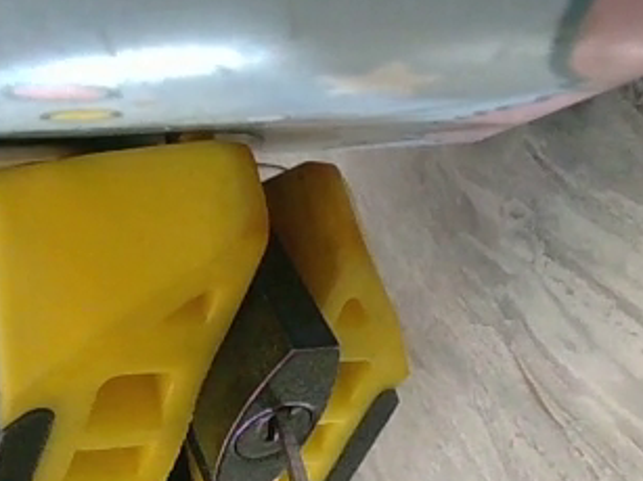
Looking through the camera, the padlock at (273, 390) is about 10.1 centimeters away.
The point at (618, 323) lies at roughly 15.7 centimeters from the camera.
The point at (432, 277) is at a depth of 25.8 centimeters.
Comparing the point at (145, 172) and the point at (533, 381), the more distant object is the point at (533, 381).
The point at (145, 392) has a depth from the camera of 10.5 centimeters.
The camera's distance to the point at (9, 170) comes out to 10.2 centimeters.
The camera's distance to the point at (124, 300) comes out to 9.5 centimeters.
